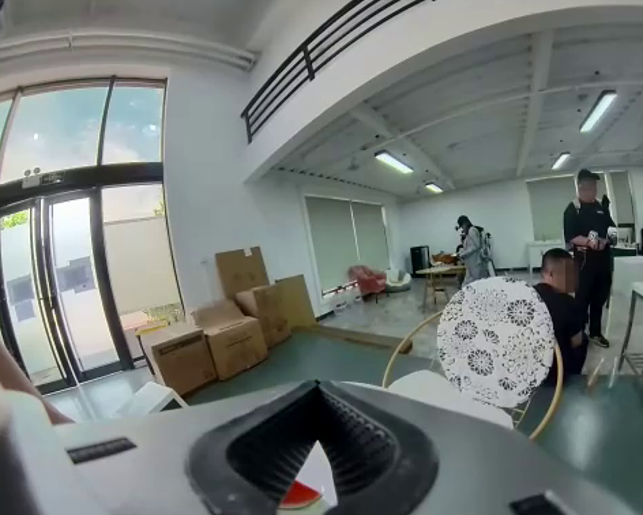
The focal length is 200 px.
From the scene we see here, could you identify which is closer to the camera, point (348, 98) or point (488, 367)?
point (488, 367)

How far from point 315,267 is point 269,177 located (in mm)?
1793

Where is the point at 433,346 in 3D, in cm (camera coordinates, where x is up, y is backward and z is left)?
(-98.8, -202.5, -128.2)

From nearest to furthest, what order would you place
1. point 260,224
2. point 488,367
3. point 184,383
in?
point 488,367
point 184,383
point 260,224

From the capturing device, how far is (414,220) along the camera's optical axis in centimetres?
584.7

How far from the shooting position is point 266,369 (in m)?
1.711

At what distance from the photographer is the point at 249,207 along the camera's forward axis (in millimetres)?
3071

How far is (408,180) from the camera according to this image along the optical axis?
15.651 ft

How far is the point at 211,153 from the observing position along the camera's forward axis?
2.693 meters

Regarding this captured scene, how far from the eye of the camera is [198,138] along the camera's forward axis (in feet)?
8.390

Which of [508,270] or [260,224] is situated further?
[508,270]

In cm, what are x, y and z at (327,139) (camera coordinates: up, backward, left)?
(165.6, -271.5, -8.6)

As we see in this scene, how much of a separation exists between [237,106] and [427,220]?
536.5 cm

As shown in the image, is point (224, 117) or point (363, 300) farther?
point (363, 300)

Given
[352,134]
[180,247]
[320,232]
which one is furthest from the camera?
[320,232]

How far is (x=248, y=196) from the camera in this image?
306.3 cm

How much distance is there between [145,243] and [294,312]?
2406 mm

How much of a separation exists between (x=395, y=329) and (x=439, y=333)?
7.577 feet

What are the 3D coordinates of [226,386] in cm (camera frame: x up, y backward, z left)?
(-109.4, -147.5, 82.3)

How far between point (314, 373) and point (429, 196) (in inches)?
226.46

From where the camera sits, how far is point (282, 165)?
10.800ft

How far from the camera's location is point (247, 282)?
2631 mm

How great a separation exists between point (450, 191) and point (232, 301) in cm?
589.8
